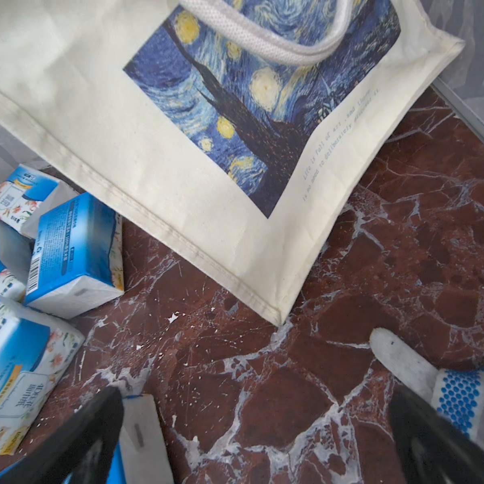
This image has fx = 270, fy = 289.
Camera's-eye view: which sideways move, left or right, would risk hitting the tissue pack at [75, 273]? Left
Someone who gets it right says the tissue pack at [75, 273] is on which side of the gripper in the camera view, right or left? Left
